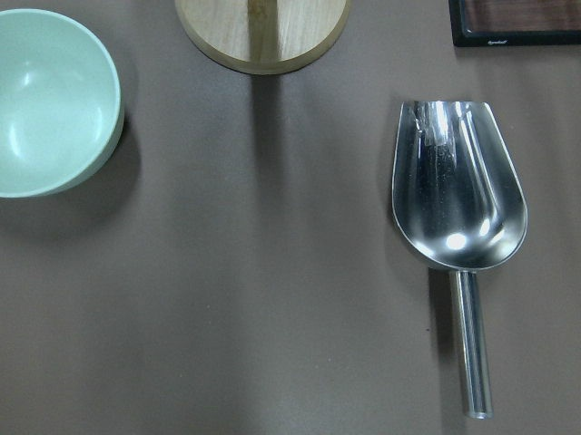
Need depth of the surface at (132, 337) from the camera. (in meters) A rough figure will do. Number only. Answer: 0.32
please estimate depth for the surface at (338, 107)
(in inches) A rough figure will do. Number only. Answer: 14
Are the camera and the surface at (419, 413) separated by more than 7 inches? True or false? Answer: True
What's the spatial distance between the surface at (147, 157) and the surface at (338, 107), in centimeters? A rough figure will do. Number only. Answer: 16
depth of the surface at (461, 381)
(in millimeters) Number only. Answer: 276
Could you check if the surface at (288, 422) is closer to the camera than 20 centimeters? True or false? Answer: False
